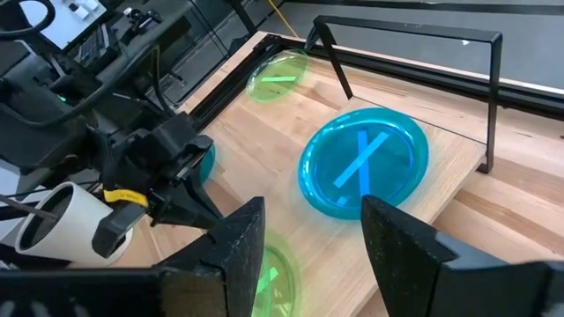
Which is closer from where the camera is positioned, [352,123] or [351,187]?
[351,187]

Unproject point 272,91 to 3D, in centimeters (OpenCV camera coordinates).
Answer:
(-3.5, -15.1, 62.5)

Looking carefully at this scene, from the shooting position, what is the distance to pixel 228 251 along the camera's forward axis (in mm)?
64

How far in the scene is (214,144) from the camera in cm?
61.7

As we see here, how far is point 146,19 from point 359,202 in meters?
0.907

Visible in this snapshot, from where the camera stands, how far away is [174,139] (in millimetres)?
288

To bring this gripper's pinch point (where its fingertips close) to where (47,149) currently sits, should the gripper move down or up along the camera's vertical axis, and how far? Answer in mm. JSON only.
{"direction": "up", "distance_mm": 27}

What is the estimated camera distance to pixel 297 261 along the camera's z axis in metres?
0.321

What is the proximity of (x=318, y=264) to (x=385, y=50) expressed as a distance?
1.306ft

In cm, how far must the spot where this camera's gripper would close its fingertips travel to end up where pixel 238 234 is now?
4.3

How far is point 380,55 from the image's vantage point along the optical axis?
1.661ft

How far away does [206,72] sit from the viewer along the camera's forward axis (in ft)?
10.009

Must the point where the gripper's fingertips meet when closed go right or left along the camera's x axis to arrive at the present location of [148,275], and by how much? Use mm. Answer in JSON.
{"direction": "left", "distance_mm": 28}

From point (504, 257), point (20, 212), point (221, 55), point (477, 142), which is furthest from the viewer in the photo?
point (221, 55)

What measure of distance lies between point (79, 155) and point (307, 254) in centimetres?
25.7

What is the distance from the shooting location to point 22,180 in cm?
87.3

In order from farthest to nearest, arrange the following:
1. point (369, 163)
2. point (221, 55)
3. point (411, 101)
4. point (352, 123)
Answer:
point (221, 55), point (411, 101), point (352, 123), point (369, 163)

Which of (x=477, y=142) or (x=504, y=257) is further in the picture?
(x=477, y=142)

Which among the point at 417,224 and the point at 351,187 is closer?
the point at 417,224

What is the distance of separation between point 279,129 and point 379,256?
46.1cm

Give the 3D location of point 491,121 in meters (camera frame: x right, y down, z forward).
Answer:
(0.184, -0.036, 0.260)

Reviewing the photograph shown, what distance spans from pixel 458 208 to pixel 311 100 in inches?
12.53

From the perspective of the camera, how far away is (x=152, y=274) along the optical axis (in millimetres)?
35

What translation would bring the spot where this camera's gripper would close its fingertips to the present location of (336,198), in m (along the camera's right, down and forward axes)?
(0.045, 0.027, 0.230)

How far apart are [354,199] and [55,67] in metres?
0.340

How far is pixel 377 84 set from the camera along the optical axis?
48.5cm

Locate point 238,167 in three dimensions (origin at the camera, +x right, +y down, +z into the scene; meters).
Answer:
(-0.094, 0.014, 0.535)
